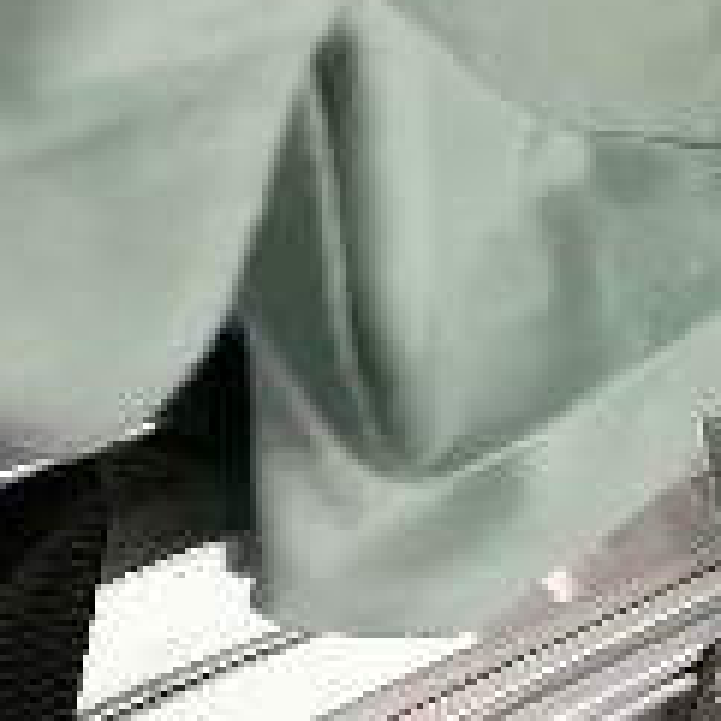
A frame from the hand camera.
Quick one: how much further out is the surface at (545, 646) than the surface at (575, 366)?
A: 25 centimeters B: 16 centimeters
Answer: B
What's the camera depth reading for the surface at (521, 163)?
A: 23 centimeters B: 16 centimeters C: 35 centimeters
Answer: A
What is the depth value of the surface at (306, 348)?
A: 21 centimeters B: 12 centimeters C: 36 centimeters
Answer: A
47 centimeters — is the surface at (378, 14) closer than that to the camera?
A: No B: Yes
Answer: B
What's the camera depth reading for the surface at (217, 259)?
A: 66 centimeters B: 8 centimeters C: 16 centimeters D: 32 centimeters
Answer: C
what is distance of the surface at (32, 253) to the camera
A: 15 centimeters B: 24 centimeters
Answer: A
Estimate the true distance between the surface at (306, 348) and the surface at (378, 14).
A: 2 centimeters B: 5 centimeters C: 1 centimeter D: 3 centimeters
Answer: B
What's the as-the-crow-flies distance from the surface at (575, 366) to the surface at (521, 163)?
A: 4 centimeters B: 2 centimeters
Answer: A
